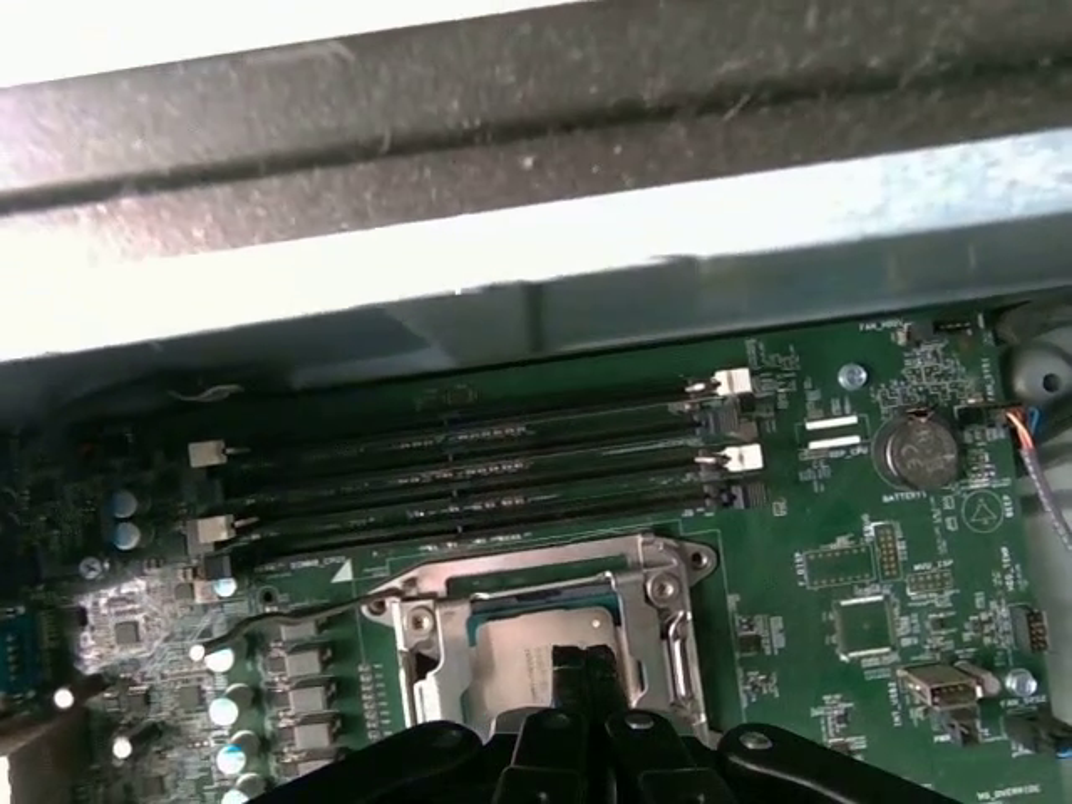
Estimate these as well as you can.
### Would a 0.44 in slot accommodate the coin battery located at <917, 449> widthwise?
no

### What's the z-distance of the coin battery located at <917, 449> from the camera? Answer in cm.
18.7 cm or so.

